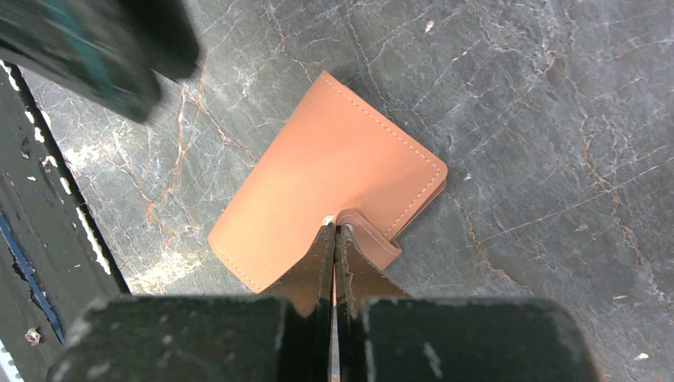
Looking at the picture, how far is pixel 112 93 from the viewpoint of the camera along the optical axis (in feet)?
0.273

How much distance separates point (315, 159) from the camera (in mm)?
161

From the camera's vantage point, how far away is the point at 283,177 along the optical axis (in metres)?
0.166

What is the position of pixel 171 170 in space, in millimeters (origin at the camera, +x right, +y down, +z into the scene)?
(-95, -12, 203)

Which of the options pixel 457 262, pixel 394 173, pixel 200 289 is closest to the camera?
pixel 394 173

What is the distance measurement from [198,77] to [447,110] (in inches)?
5.16

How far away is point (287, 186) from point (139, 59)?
0.094m

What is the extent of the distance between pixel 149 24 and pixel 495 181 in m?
0.152

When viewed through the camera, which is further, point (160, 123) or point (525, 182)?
point (160, 123)

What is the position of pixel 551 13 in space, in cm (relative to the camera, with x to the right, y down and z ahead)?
(9.3, -7.7, 15.2)

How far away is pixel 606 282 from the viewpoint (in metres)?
0.168

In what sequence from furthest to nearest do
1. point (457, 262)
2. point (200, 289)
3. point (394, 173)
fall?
point (200, 289)
point (457, 262)
point (394, 173)

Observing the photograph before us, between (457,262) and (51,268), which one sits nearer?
(457,262)

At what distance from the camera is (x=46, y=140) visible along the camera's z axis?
8.55 inches

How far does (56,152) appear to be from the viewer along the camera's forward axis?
21.7cm

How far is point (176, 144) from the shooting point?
20.0 centimetres

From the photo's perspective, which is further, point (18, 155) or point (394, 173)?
point (18, 155)

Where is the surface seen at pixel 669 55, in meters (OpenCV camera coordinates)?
(0.139, -0.057, 0.146)

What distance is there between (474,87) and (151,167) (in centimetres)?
18.0

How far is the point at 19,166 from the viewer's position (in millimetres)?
224

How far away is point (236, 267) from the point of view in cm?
17.7

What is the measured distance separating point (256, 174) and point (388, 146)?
65mm

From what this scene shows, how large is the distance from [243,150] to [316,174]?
5.3cm
